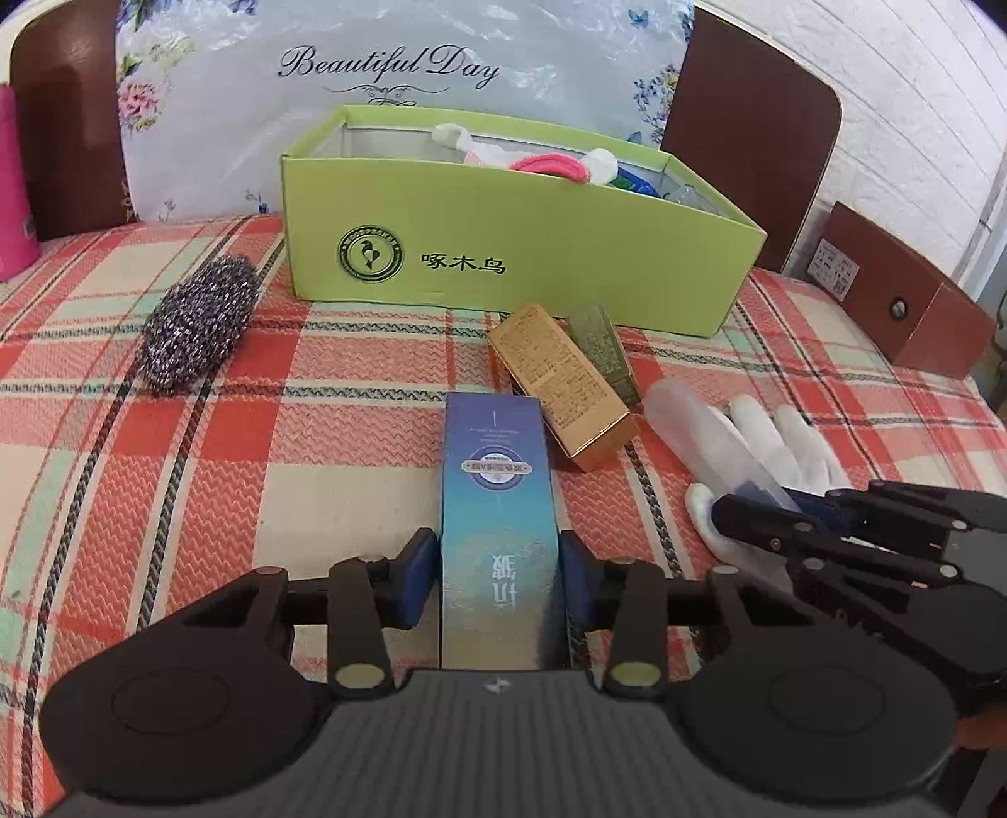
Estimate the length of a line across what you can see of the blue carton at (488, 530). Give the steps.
Real size ≈ 3.5 cm
Edges: (442, 530), (556, 531)
Size in pixels = √((556 - 442)² + (531 - 530)²) = 114 px
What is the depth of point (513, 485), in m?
0.150
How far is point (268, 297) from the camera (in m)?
0.244
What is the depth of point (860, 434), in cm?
27.3
